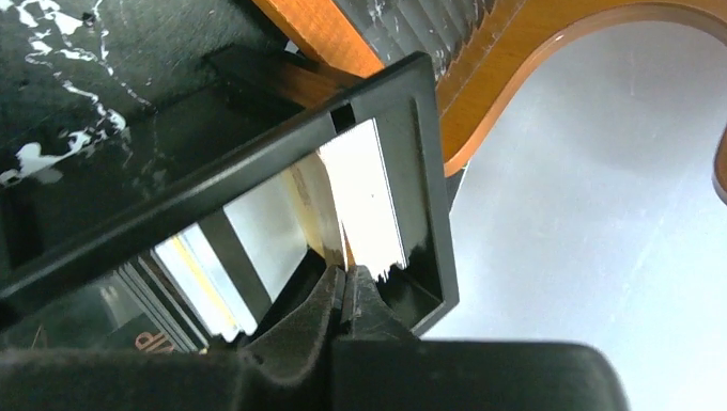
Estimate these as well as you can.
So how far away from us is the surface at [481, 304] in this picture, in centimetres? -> About 34.0 centimetres
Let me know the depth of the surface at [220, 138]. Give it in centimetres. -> About 14.5 centimetres
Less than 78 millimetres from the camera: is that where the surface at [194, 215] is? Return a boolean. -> False
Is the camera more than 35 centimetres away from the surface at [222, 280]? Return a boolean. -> False
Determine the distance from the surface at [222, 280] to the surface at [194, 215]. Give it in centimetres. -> About 7.5 centimetres
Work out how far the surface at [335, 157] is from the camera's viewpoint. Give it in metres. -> About 0.153 metres
